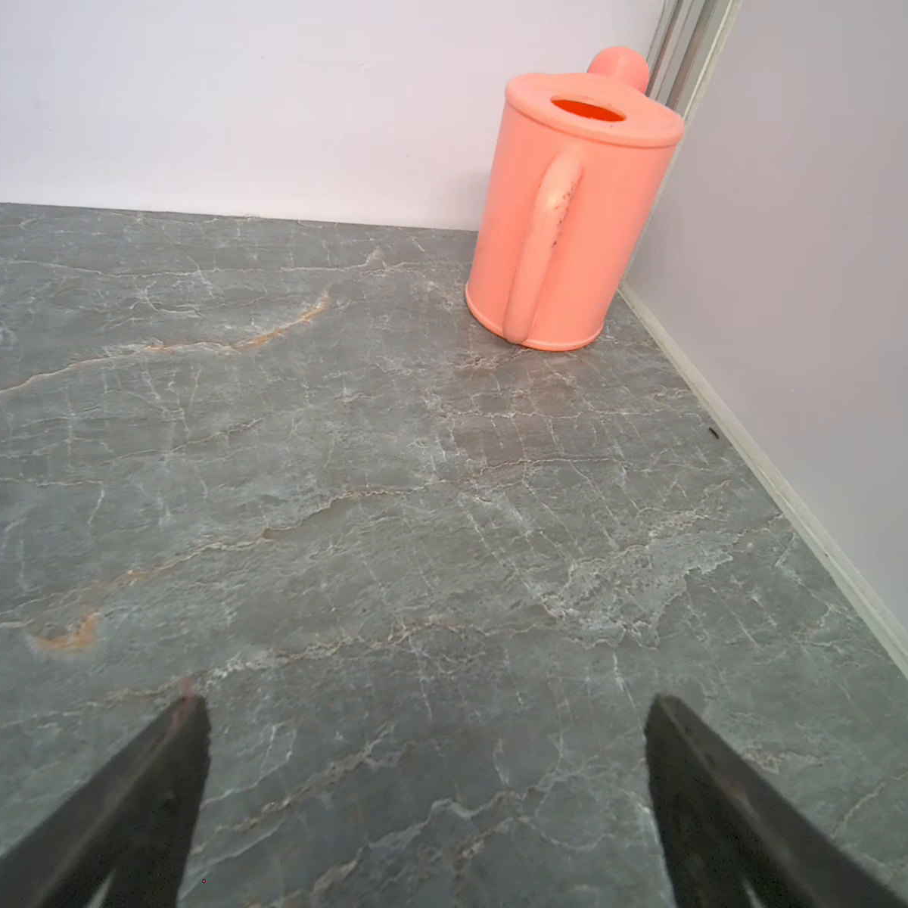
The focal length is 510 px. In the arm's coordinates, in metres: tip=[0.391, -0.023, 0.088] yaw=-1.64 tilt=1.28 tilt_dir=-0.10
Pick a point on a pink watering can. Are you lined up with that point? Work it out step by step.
Pink watering can: at (564, 211)
Going straight down, the gripper lands at: (397, 831)
Offset right in the picture ≈ 0.067 m
Offset up in the picture ≈ 0.221 m
Picture right, in the arm's axes = (cos(yaw), sin(yaw)) = (cos(-1.64), sin(-1.64)) = (-0.069, -0.998)
Picture up, in the arm's axes = (-sin(yaw), cos(yaw)) = (0.998, -0.069)
Move = offset right × picture right + offset up × picture up = 0.067 × (-0.069, -0.998) + 0.221 × (0.998, -0.069) = (0.216, -0.082) m
Target = tip + move = (0.391, -0.023) + (0.216, -0.082) = (0.607, -0.105) m
Distance to move = √(0.216² + (-0.082)²) = 0.231 m
Lined up (within 0.02 m)? 0.231 ≥ 0.02, so no
